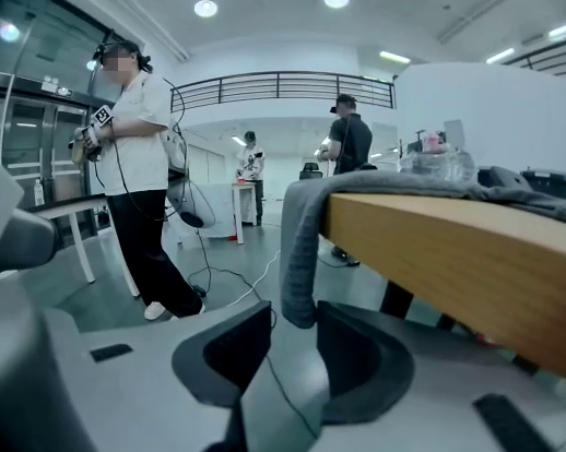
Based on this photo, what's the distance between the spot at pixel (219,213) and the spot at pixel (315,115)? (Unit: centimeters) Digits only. 325.5
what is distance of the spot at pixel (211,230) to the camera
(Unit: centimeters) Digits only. 208.4
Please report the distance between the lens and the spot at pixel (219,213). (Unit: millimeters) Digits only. 1965
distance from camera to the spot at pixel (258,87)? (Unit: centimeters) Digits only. 341.3
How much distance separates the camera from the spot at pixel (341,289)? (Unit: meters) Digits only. 1.127
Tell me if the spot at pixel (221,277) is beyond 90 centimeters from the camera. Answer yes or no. yes
